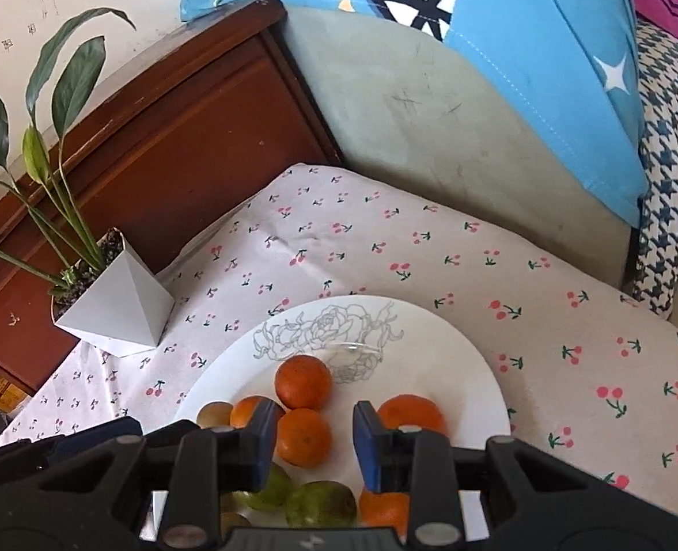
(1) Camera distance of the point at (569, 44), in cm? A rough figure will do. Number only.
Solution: 17
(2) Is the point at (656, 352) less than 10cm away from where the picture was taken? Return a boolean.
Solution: false
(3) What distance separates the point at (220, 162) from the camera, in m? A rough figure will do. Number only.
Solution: 0.41
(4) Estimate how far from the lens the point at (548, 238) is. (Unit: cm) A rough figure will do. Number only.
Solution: 28
